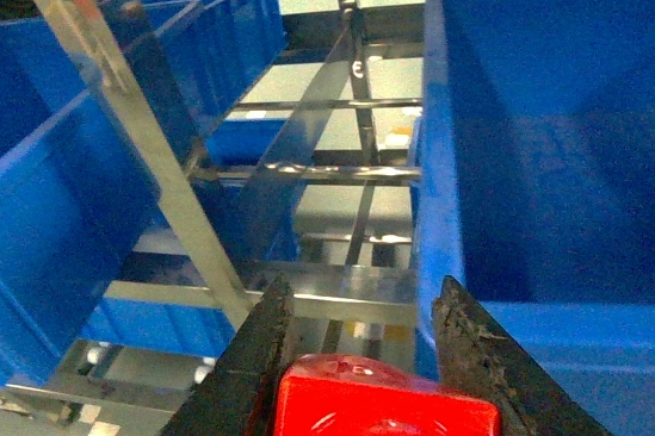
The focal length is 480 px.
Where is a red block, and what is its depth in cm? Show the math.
Pixel: (383, 413)
Edge pixels: (276, 405), (492, 405)
Apparent size = 492 − 276 = 216 px
Physical size ≈ 3.2 cm
Depth = focal length × physical size ÷ apparent size = 480 × 3.2 ÷ 216 = 7.1 cm
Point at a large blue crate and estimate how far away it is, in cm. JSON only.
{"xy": [562, 123], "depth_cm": 57.3}
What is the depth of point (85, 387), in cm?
85.3
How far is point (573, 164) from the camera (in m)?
0.508
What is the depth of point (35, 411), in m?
1.030
